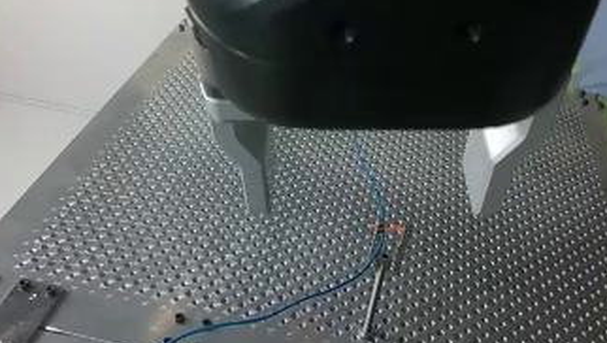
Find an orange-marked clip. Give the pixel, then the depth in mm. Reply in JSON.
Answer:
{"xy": [393, 230], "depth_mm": 735}

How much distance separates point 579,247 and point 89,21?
1.517 metres

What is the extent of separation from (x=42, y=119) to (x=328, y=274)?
1611 millimetres

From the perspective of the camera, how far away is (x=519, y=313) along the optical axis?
0.652m

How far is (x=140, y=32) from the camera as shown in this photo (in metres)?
1.719

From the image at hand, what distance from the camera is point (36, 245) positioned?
0.677 m

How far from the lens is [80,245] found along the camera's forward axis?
0.682 meters

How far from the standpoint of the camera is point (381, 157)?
0.859m

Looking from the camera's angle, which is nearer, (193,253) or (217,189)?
(193,253)

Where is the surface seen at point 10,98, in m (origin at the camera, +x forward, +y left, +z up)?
(2.046, 1.016, 0.252)

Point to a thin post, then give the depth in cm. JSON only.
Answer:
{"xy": [374, 293], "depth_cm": 59.8}

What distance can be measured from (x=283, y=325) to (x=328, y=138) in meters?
0.349

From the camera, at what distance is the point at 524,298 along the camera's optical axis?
26.39 inches

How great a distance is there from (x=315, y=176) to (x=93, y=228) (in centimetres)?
29.8

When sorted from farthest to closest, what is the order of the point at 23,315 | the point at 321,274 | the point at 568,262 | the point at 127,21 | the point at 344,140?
1. the point at 127,21
2. the point at 344,140
3. the point at 568,262
4. the point at 321,274
5. the point at 23,315

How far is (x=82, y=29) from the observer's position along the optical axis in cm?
176.9

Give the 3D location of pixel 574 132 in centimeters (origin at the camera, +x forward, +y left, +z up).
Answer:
(95.3, -45.7, 6.5)

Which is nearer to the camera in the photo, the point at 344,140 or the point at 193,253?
the point at 193,253

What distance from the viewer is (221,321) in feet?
2.021
